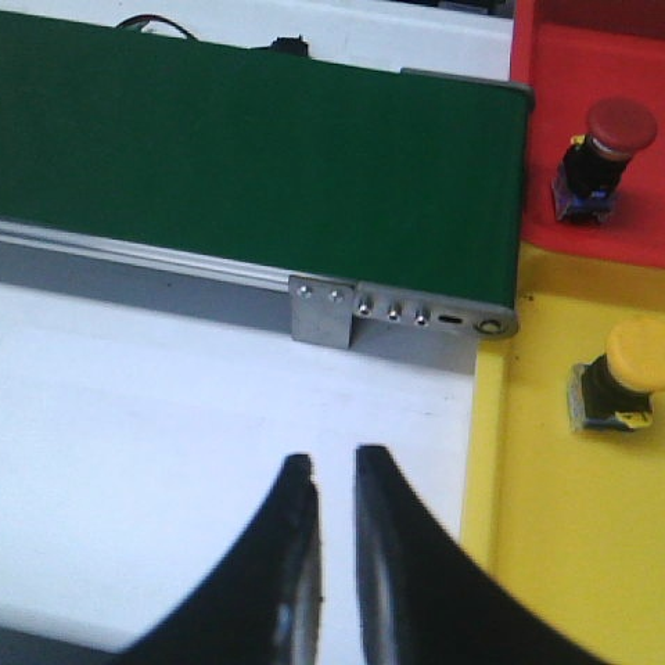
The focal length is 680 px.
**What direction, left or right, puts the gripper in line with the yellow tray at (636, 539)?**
Horizontally, the yellow tray at (636, 539) is offset from the gripper to the right.

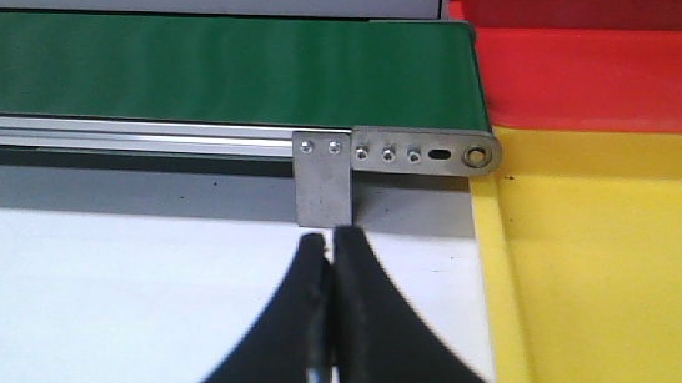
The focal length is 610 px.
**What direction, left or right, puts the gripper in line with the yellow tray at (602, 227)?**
Horizontally, the yellow tray at (602, 227) is offset from the gripper to the right.

